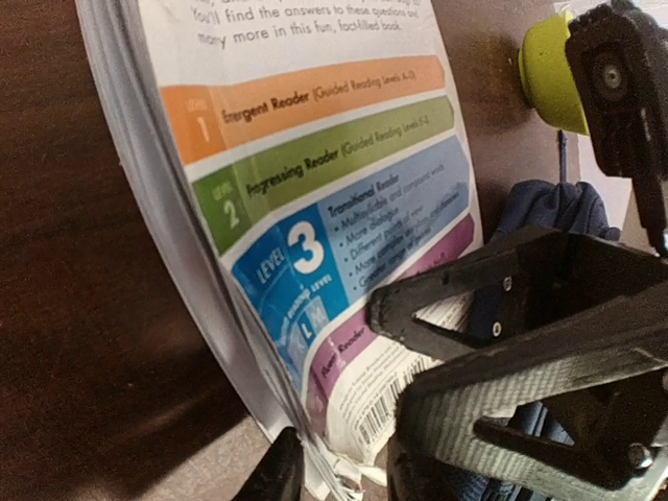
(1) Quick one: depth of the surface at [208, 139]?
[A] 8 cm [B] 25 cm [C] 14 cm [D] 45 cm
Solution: A
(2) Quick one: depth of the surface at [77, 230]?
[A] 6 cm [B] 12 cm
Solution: A
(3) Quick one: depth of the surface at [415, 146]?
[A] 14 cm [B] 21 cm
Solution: A
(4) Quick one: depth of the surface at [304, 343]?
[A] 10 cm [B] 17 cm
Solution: A
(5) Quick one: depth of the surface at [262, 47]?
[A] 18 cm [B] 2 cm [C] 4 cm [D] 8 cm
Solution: D
